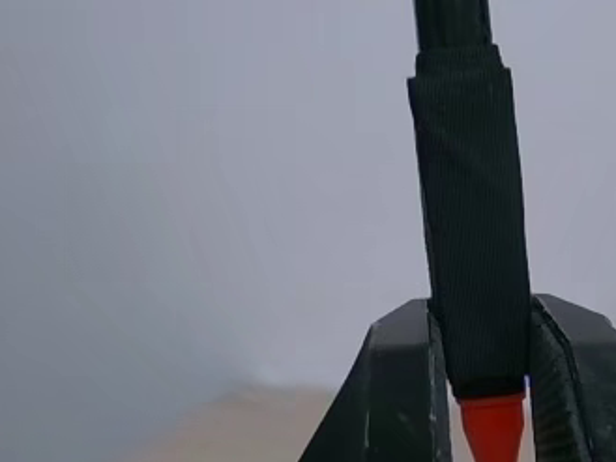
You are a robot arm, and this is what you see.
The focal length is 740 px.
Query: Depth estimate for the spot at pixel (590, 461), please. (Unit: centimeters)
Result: Depth: 6.2 cm.
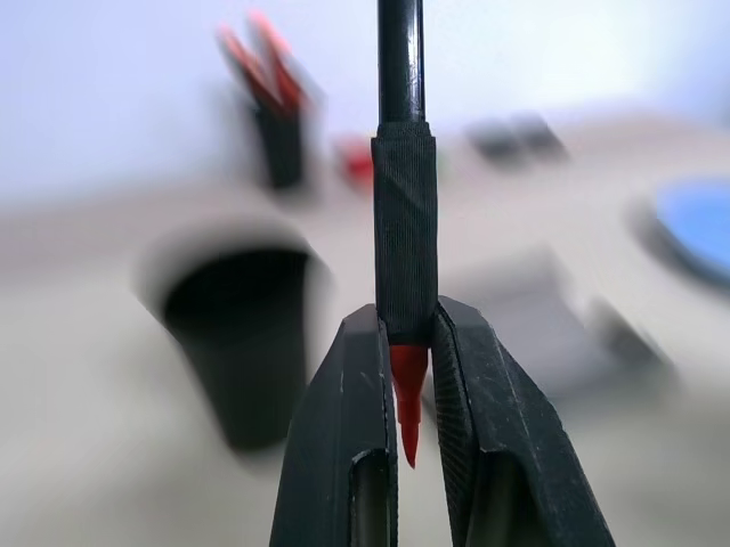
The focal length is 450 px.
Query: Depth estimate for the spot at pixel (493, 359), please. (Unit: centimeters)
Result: Depth: 7.4 cm.
